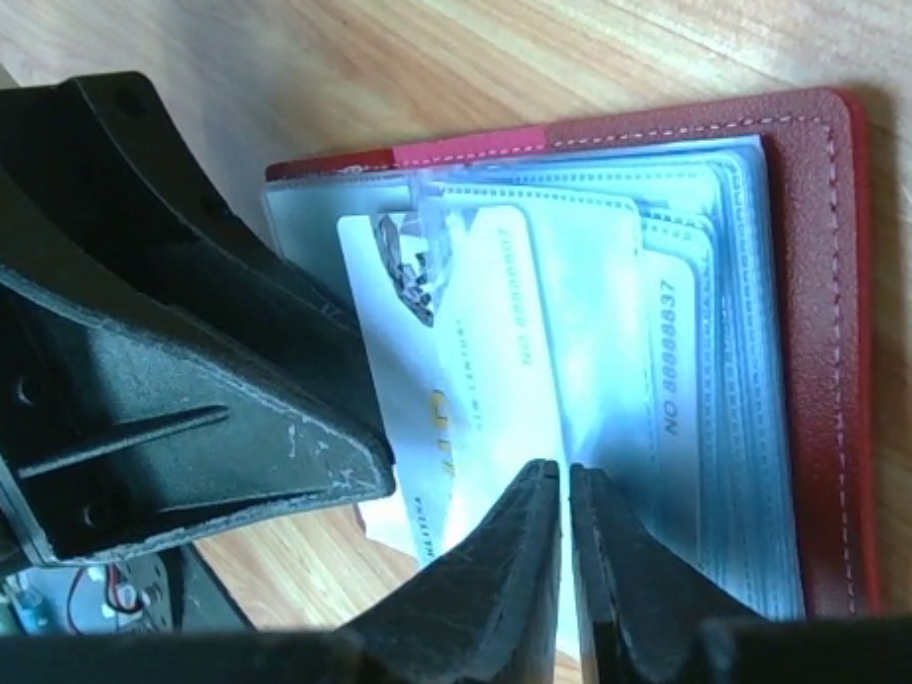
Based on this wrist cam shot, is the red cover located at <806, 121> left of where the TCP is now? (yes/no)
No.
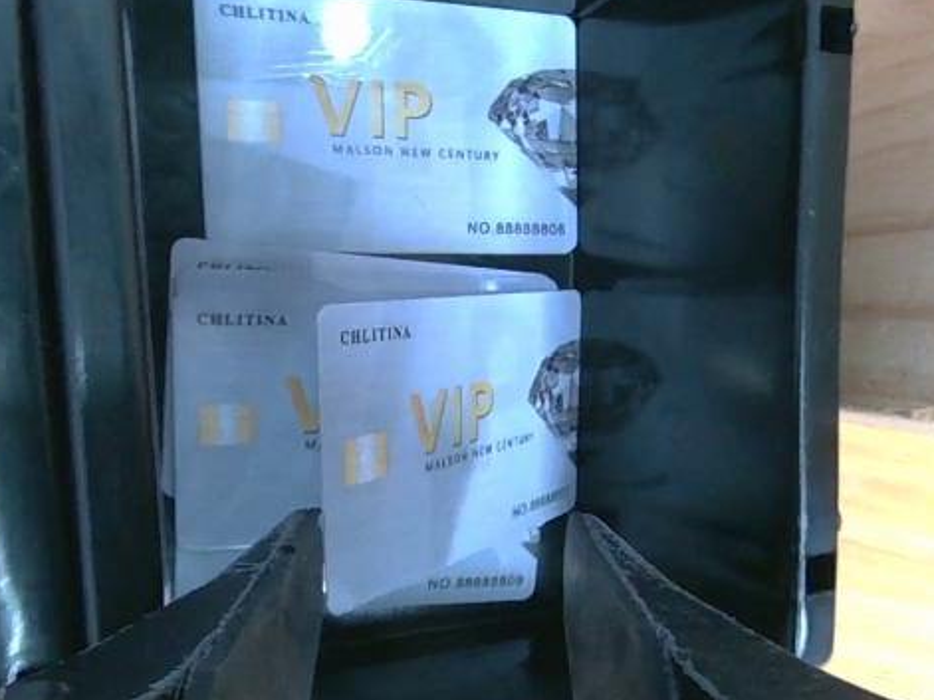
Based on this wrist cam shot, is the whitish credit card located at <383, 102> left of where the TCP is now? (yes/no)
Yes.
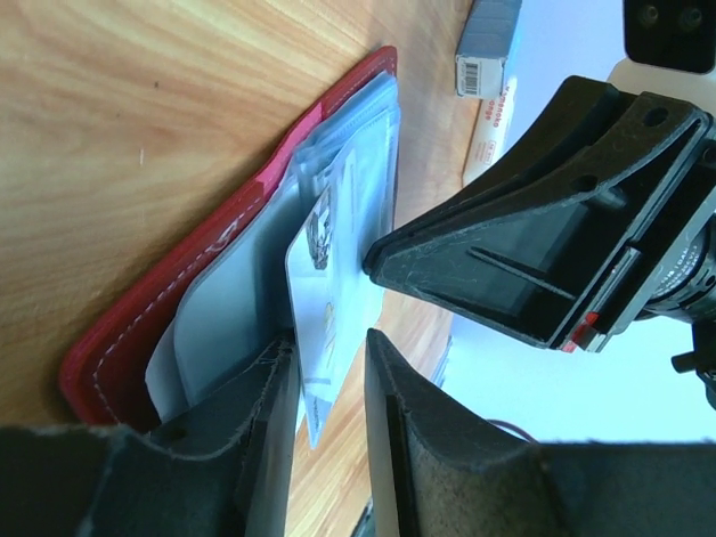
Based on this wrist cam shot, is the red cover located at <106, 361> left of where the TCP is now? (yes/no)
Yes.
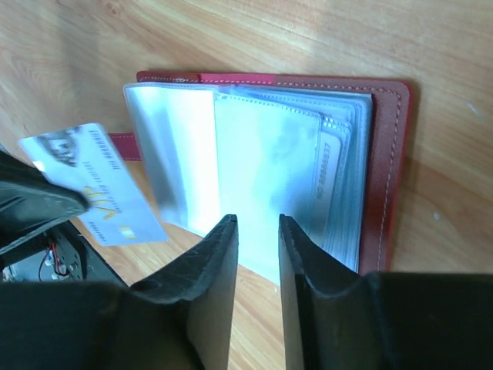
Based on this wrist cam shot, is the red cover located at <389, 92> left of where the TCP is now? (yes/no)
No.
